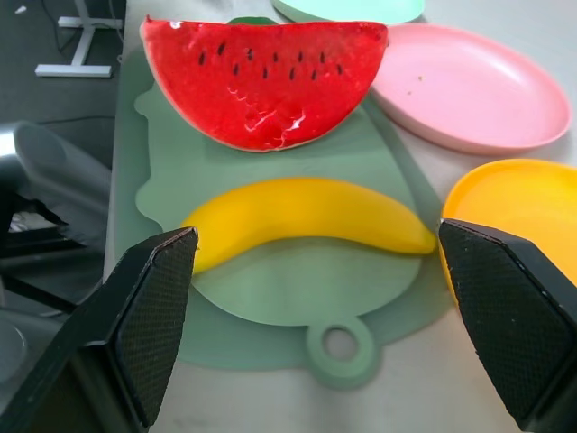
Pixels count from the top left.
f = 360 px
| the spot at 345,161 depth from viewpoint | 26.1 cm |
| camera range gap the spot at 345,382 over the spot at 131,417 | 10.4 cm |
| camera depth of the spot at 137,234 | 20.3 cm |
